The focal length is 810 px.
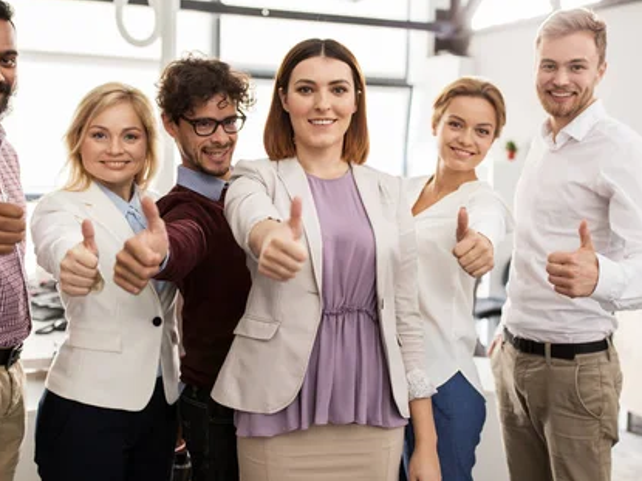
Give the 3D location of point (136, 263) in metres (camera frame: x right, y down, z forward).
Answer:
(-0.32, 0.04, 1.40)

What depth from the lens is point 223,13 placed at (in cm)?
661

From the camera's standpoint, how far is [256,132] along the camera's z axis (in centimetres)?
722

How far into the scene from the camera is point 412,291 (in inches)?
63.6

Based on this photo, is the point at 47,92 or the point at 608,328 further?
the point at 47,92

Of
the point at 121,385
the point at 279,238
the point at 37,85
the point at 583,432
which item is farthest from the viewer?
the point at 37,85

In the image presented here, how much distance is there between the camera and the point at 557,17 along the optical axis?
2.08 metres

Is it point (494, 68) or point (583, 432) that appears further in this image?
point (494, 68)

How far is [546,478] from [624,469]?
6.42 feet

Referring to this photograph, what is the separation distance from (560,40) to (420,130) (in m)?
5.83

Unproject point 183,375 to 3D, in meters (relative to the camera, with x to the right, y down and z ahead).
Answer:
(-0.30, 0.29, 1.78)

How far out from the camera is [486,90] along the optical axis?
194 cm

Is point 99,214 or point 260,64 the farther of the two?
point 260,64

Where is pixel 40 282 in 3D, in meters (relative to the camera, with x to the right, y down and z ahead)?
(-1.21, 0.18, 3.54)

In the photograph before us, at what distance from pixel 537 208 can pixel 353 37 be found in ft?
18.9

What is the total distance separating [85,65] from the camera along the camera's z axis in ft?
21.2

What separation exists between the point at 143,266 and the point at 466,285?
78cm

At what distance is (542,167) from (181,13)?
5035 millimetres

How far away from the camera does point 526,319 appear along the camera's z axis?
212cm

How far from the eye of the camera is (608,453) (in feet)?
6.73

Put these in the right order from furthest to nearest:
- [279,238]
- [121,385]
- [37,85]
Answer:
1. [37,85]
2. [121,385]
3. [279,238]

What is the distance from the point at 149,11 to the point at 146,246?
5500 mm

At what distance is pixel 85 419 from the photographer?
5.59ft
